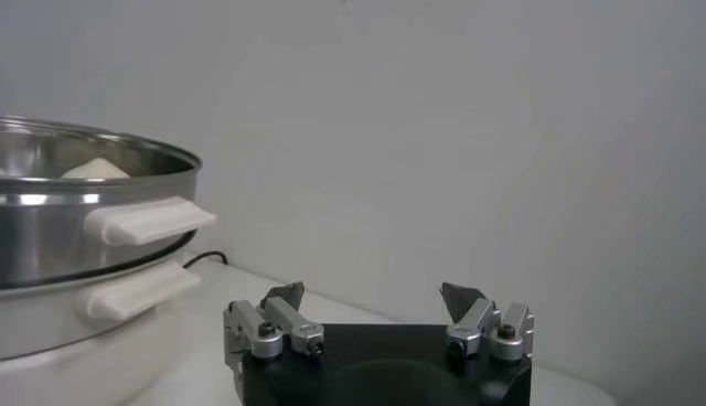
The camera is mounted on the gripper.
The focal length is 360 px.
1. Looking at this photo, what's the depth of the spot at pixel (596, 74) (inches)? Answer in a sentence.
Relative to the camera, the spot at pixel (596, 74) sits at a depth of 17.6 in.
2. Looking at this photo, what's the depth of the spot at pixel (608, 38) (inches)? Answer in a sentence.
Relative to the camera, the spot at pixel (608, 38) sits at a depth of 17.2 in.
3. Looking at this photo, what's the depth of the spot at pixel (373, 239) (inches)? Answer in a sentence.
Relative to the camera, the spot at pixel (373, 239) sits at a depth of 22.5 in.
